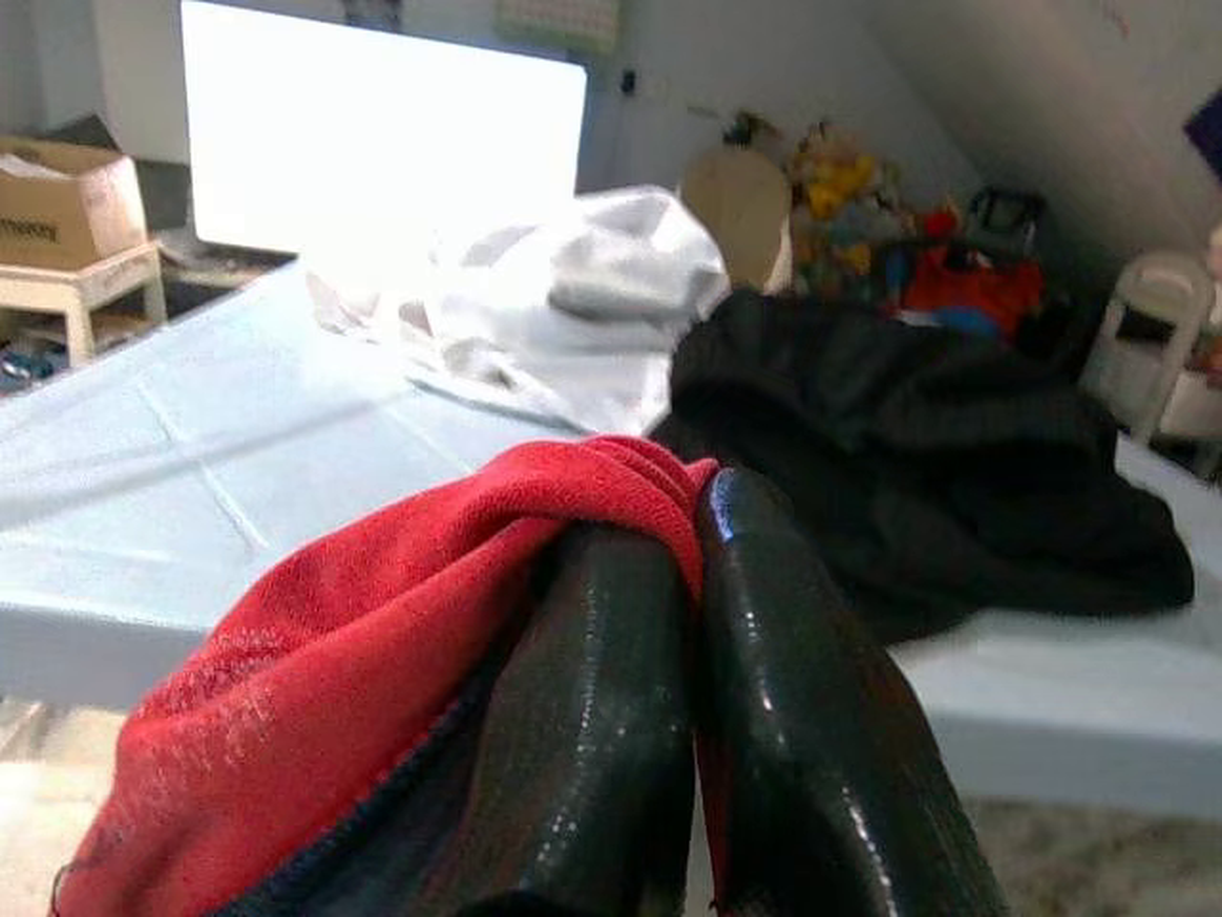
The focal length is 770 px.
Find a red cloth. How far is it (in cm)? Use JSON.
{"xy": [333, 667], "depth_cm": 7.9}
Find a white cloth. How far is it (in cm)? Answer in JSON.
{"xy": [558, 316], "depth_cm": 45.7}
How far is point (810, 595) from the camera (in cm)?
6.7
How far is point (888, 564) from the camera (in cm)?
31.4
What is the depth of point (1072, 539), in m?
0.347
